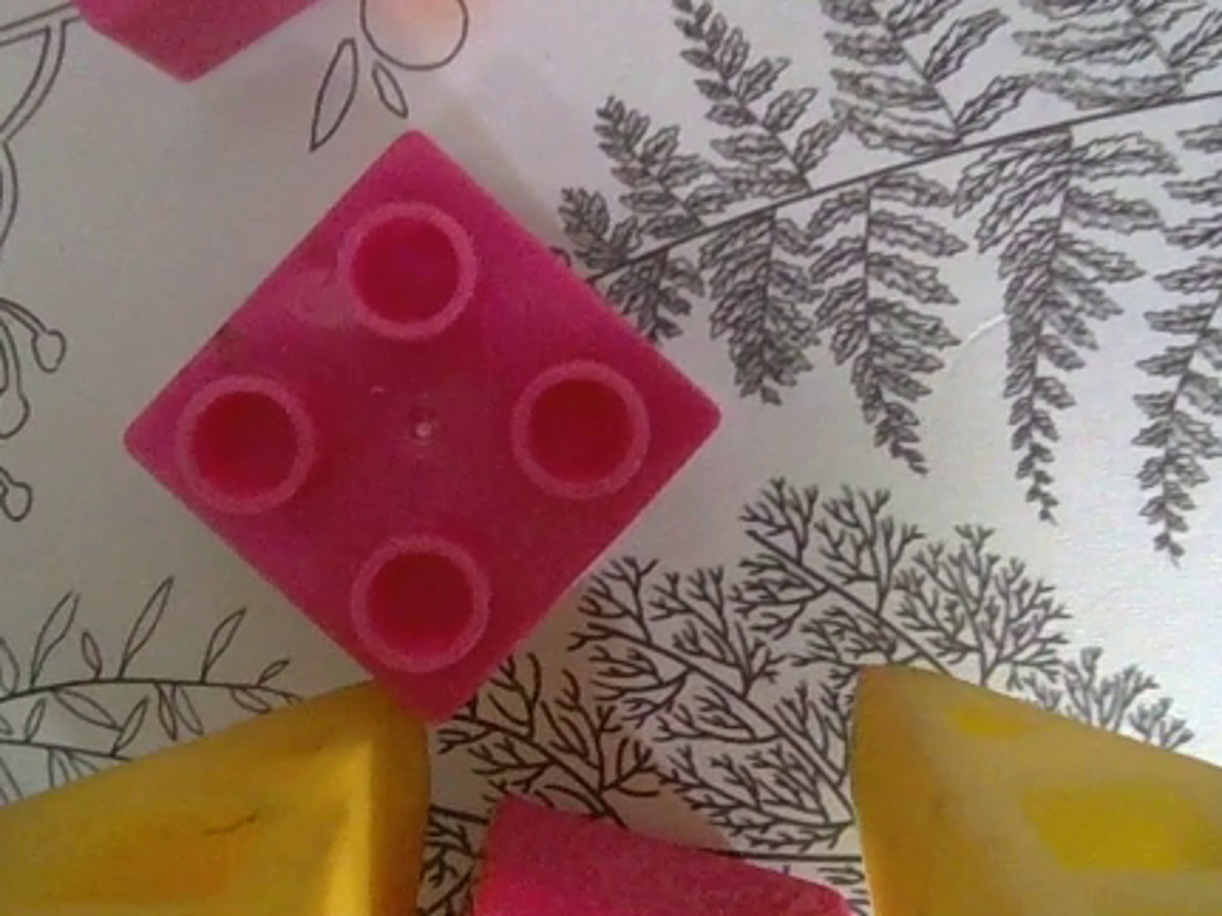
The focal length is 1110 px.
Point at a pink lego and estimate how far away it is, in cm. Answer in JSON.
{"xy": [423, 423], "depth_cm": 7.9}
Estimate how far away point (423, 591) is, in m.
0.078
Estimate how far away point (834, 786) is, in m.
0.100
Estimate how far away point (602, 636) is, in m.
0.099
